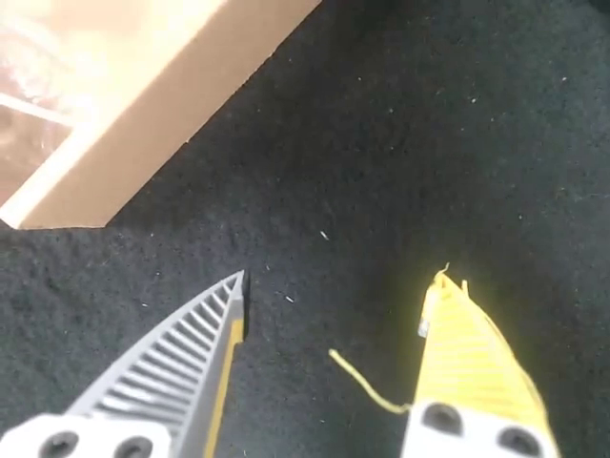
the spot at 72,260 depth - 19 centimetres
closer: the spot at 302,224 or the spot at 62,170 - the spot at 62,170
nearest to cam (the spot at 462,370|the spot at 472,93) - the spot at 462,370
the spot at 348,14 observed depth - 18 centimetres
the spot at 83,299 distance to camera - 19 centimetres
